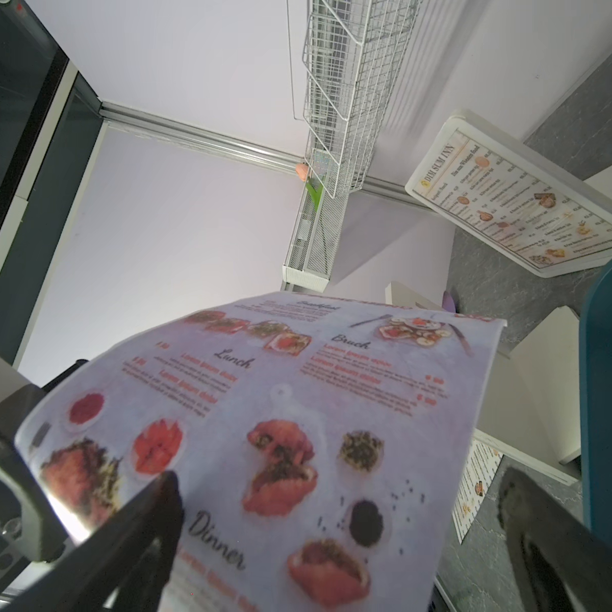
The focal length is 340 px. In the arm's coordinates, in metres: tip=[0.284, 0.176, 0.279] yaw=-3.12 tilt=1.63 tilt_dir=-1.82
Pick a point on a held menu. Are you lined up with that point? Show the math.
Held menu: at (286, 424)
Spot straight below the gripper: (340, 493)
Offset right in the image ≈ 0.009 m, after correcting for the viewing angle (in raw pixels, the point is left of the landing spot)
Offset up in the image ≈ 0.011 m
Image right, in the arm's axes = (cos(yaw), sin(yaw)) = (cos(-3.12), sin(-3.12)) = (-1.000, -0.022)
Image up, in the arm's axes = (-sin(yaw), cos(yaw)) = (0.022, -1.000)
Move = offset right * image right + offset up * image up = 0.009 * (-1.000, -0.022) + 0.011 * (0.022, -1.000) = (-0.009, -0.011) m
New position = tip + move = (0.284, 0.176) + (-0.009, -0.011) = (0.275, 0.165) m
Length of the move = sqrt((-0.009)^2 + (-0.011)^2) = 0.014 m
Lined up (within 0.02 m)? 0.014 < 0.02, so yes
